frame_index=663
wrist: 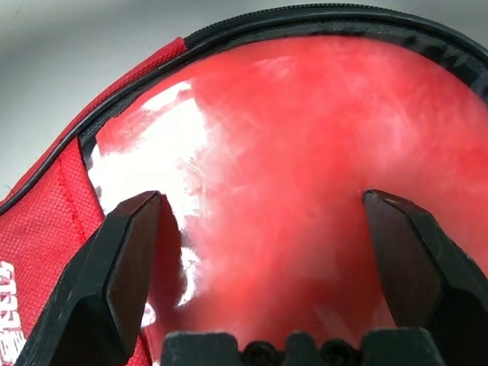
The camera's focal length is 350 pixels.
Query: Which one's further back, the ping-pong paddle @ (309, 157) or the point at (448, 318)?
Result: ping-pong paddle @ (309, 157)
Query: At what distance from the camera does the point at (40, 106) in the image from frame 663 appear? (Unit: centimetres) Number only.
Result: 13.9
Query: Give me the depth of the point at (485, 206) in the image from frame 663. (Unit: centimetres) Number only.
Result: 12.4
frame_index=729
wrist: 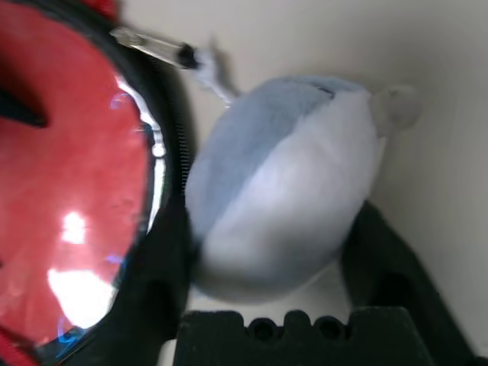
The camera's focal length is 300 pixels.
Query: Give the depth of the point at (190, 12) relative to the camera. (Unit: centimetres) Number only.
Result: 13.2
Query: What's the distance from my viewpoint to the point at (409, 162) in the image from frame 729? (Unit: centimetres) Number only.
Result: 12.8
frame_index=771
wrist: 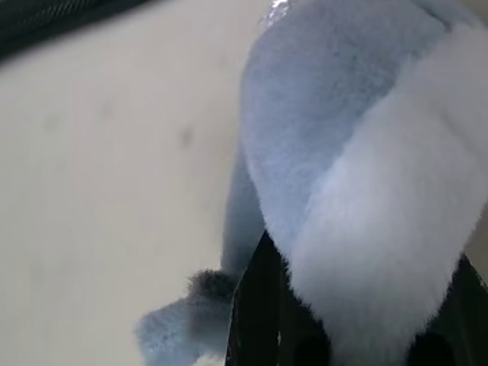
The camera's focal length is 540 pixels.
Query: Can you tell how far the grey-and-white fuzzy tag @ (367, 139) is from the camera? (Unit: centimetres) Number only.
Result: 6.7
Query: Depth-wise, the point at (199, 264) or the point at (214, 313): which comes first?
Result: point at (214, 313)
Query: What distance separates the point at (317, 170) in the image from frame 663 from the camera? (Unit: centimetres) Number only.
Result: 12.3
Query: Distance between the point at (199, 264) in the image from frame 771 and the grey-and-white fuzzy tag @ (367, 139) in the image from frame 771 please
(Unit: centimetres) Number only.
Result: 10.4
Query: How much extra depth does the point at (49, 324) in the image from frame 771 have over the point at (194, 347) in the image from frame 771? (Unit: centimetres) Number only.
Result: 7.5
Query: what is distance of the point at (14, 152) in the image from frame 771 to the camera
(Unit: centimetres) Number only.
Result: 15.8
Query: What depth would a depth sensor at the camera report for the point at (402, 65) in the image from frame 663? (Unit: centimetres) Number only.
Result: 12.8
